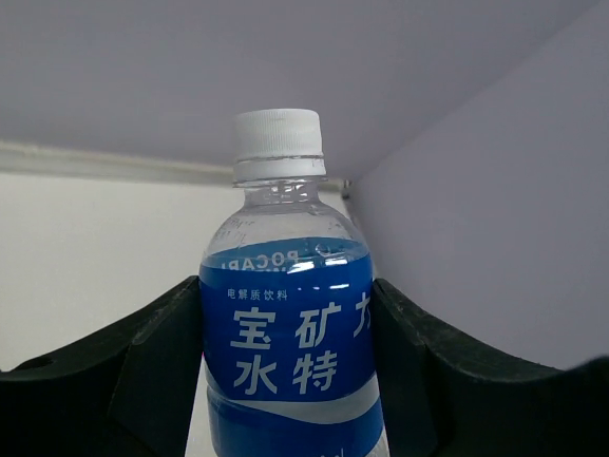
Quick one: the point at column 315, row 23 or the point at column 151, row 183, which is farther out from the camera?

the point at column 151, row 183

How far away from the viewer does the point at column 90, row 283 sit?

42.2 cm

Give the depth of the point at column 132, row 242 relative to the camera.

47.3 cm

Estimate depth: the point at column 394, row 60.

54.5 cm

